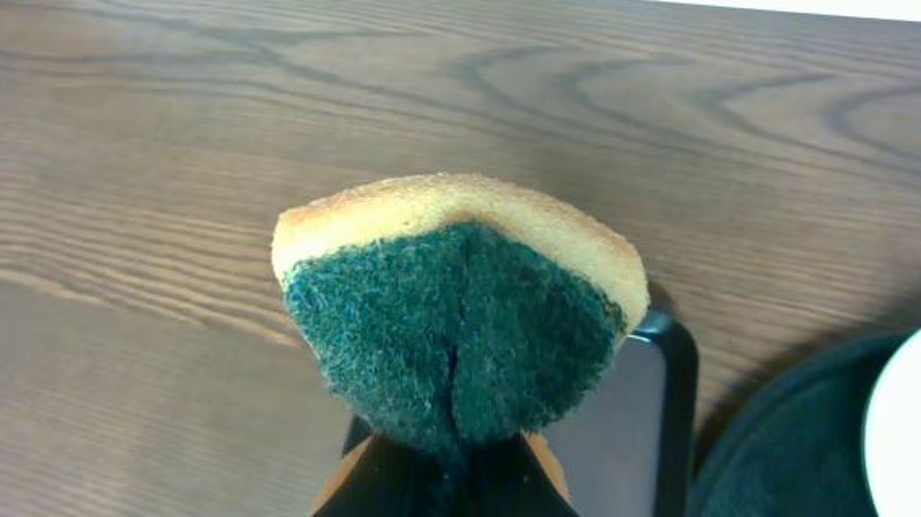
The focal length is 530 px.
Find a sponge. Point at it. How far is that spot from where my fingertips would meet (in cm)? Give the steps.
Where the fingertips would meet: at (445, 412), depth ≈ 9.5 cm
Sponge: at (459, 315), depth ≈ 7.4 cm
Forward = object depth - fingertip depth = 7.4 - 9.5 = -2.1 cm
Right of the fingertips ≈ 0.2 cm
Down from the fingertips ≈ -2.1 cm
Straight-line distance = √(forward² + right² + down²) = √((-2.1)² + 0.2² + (-2.1)²) = 3.0 cm
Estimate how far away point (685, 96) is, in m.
0.42
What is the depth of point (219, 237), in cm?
40.8
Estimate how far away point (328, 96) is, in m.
0.45
